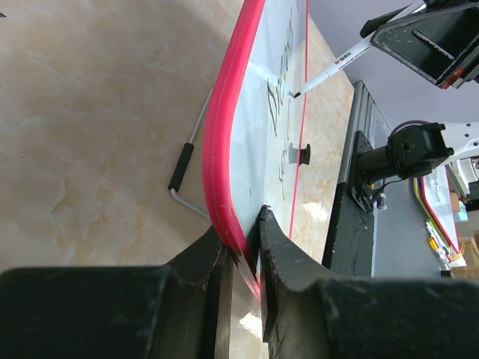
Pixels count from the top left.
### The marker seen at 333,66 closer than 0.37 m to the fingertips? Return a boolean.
True

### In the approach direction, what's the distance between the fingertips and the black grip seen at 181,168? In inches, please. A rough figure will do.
Around 4 in.

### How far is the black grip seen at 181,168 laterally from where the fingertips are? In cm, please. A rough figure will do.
6 cm to the left.

